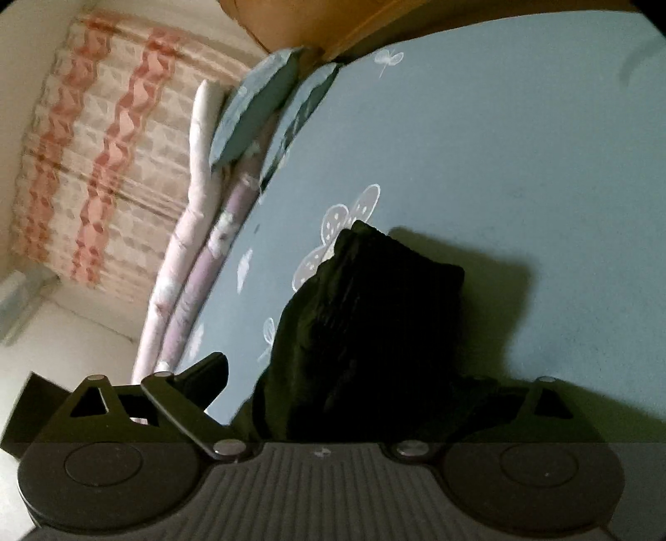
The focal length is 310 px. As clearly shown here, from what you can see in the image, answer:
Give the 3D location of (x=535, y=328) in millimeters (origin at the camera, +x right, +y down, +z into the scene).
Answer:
(85, 17, 102)

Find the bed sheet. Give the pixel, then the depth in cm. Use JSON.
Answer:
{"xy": [541, 146], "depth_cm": 12.0}

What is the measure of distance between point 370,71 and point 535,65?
1.272ft

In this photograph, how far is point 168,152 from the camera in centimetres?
207.3

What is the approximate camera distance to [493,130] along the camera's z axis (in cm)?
15.7

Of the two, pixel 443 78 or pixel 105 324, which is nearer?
pixel 443 78

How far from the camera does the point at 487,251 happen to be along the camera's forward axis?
139 mm

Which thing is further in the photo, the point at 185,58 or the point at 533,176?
the point at 185,58

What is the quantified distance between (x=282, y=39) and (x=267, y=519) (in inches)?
46.05

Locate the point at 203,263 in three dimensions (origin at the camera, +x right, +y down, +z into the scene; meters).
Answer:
(-0.426, -0.075, 1.030)

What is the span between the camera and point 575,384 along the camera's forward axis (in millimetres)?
77

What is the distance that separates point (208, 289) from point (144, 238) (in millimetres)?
1850

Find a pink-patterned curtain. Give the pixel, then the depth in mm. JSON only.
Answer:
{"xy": [83, 167], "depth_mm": 1905}

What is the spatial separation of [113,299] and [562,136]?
3458 millimetres

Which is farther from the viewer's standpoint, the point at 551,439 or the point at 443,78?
the point at 443,78

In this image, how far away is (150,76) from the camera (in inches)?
66.62

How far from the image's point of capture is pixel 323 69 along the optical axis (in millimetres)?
717

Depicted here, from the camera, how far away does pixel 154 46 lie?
5.072ft

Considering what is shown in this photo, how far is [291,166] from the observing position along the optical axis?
2.116 feet
